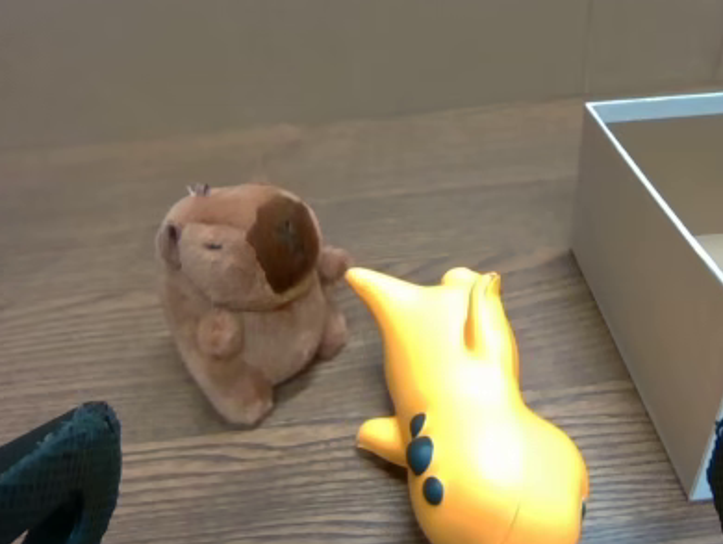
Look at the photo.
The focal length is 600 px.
Moving the center of a region of interest from the yellow toy @ (495,463) over to the brown plush toy @ (253,268), is the horizontal move to the right or left? Answer: Left.
Tap the yellow toy @ (495,463) on its side nearest the brown plush toy @ (253,268). Does it scoot right or left as the camera sees it? Answer: Right.
If y coordinates were measured upward from the bottom edge of the photo, which of the brown plush toy @ (253,268) or the yellow toy @ (495,463) would have the smaller y? Answer: The yellow toy.
Treating the picture as a map oriented with north at the top, which is further south: the yellow toy @ (495,463) or the brown plush toy @ (253,268)? Answer: The yellow toy.
